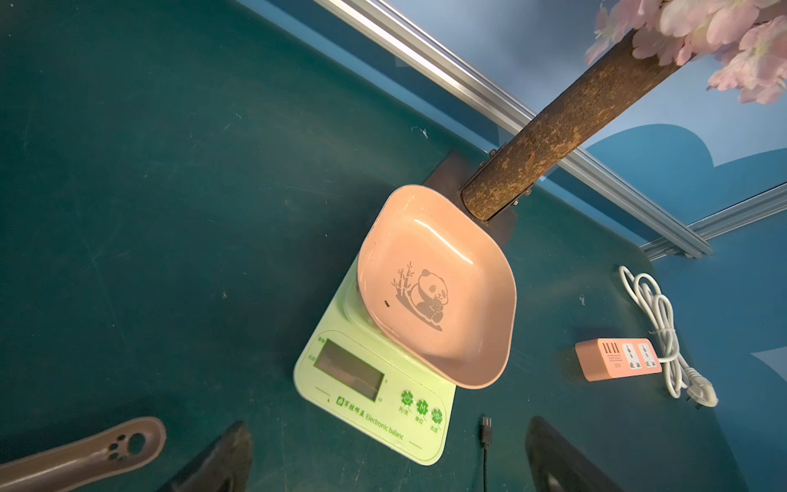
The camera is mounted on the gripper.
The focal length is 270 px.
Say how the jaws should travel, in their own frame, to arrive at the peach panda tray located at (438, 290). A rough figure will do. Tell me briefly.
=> Shift 0.04 m right, 0.04 m down and 0.15 m forward.
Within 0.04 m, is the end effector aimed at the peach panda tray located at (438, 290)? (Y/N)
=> N
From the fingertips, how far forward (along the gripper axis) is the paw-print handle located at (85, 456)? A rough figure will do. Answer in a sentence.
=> The approach depth from the fingertips to the paw-print handle located at (85, 456) is about 0.02 m.
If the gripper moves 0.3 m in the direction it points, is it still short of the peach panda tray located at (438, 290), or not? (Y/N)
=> N
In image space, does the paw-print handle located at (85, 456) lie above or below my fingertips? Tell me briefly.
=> In the frame, the paw-print handle located at (85, 456) is below the fingertips.
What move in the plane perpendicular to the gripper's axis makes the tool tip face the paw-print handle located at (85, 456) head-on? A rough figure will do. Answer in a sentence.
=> Before approaching the paw-print handle located at (85, 456), the arm must first move 0.15 m left and 0.05 m down.
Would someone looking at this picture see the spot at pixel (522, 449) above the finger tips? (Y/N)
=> N.
